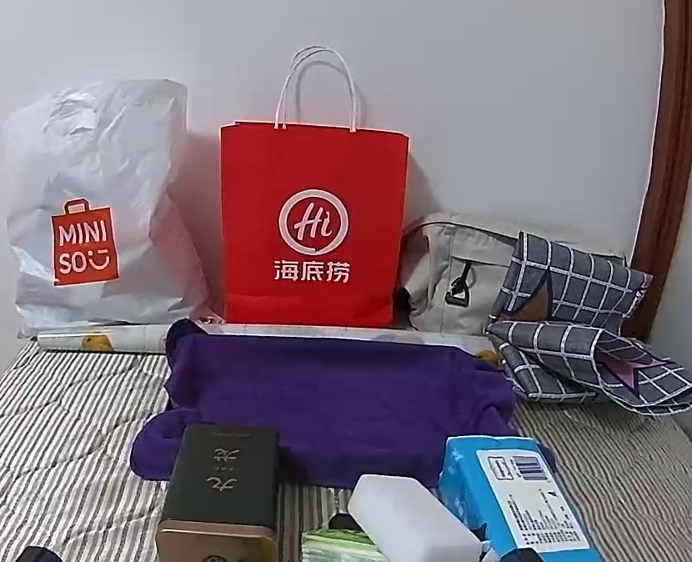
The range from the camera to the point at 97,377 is 0.545 metres.
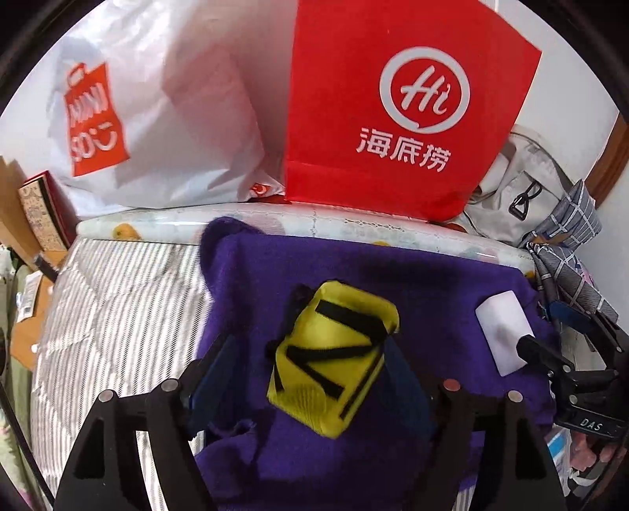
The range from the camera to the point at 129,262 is 0.198 metres.
